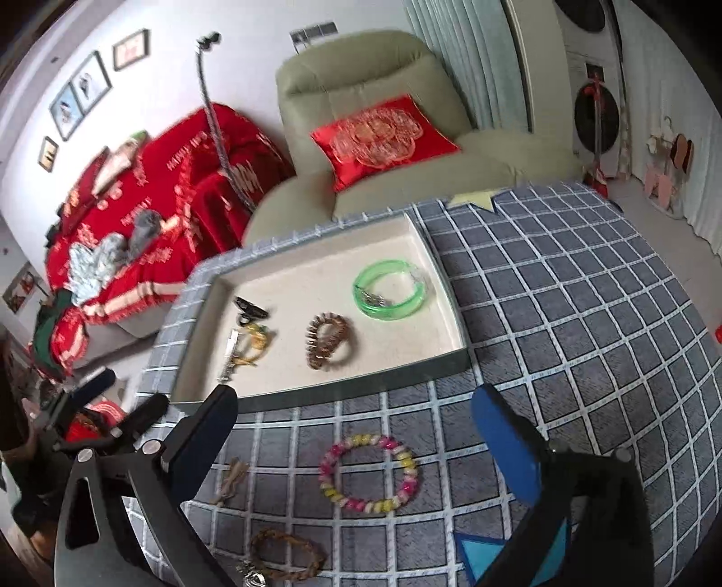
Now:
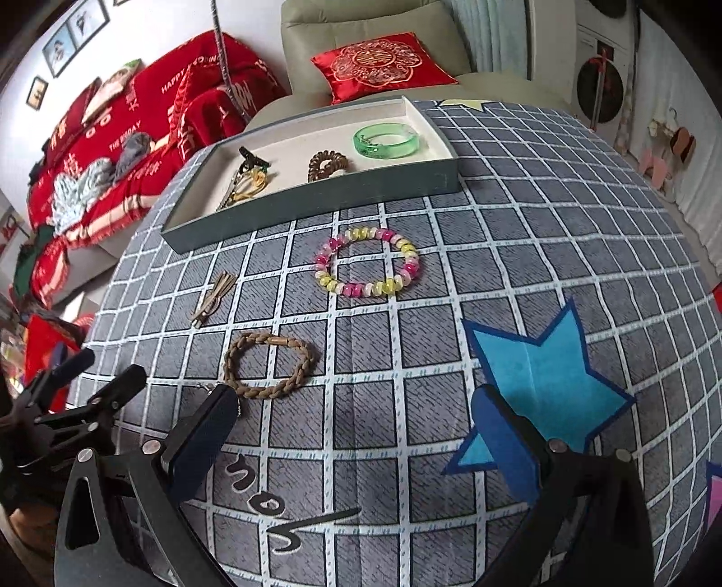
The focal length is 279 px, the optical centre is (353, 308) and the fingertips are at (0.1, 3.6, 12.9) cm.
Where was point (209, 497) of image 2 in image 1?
out of view
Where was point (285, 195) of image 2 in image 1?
[288, 394]
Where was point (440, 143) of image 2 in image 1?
[447, 303]
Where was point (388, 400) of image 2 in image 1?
out of view
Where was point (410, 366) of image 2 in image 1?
[403, 570]
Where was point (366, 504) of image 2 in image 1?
out of view
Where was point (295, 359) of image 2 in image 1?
[308, 557]
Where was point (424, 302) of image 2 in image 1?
[419, 518]
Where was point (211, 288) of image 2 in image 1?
[227, 470]
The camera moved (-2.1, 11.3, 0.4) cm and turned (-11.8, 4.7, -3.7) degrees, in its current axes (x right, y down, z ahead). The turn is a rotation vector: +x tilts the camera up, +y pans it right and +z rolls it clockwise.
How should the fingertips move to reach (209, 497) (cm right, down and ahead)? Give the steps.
In image 1: out of view, so can't triangulate
Depth by eye ≈ 12.6 cm
Right of the camera ≈ -9.0 cm
Down from the camera ≈ 11.8 cm
From the fingertips = (right, down, depth) − fingertips = (-9.0, 11.8, 12.6) − (0.1, 3.6, 12.9) = (-9.1, 8.2, -0.3) cm
Is that point where the fingertips would close? no
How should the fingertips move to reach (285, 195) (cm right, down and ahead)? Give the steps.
In image 1: (288, 394)
Lens distortion: too large to triangulate
Depth by eye ≈ 20.9 cm
Right of the camera ≈ -5.5 cm
Down from the camera ≈ -9.2 cm
From the fingertips = (right, down, depth) − fingertips = (-5.5, -9.2, 20.9) − (0.1, 3.6, 12.9) = (-5.6, -12.8, 8.0) cm
Is that point where the fingertips would close? no
